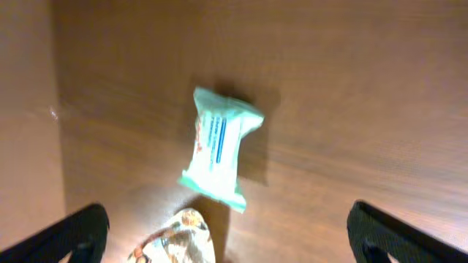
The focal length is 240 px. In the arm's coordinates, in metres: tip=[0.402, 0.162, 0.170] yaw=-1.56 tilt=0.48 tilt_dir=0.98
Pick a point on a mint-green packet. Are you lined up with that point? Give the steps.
Mint-green packet: at (219, 149)
Spot straight below the gripper: (298, 135)
Error right in the picture ≈ -0.074 m
Error up in the picture ≈ -0.013 m
Picture right, in the arm's axes = (cos(yaw), sin(yaw)) = (cos(-1.56), sin(-1.56)) = (0.011, -1.000)
Picture up, in the arm's axes = (-sin(yaw), cos(yaw)) = (1.000, 0.011)
Move = error right × picture right + error up × picture up = -0.074 × (0.011, -1.000) + (-0.013) × (1.000, 0.011) = (-0.014, 0.074) m
Target = tip + move = (0.402, 0.162) + (-0.014, 0.074) = (0.388, 0.236) m
Distance to move = √((-0.014)² + 0.074²) = 0.075 m
Lined up (within 0.02 m)? 0.075 ≥ 0.02, so no
